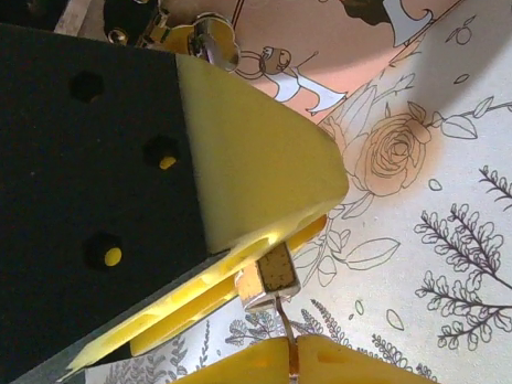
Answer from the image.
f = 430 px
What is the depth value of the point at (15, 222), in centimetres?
6.6
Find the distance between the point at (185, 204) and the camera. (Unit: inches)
2.6
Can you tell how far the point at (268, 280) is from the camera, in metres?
0.086
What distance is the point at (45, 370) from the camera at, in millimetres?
65
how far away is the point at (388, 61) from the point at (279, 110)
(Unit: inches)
2.9
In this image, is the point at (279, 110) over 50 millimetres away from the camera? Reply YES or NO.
YES
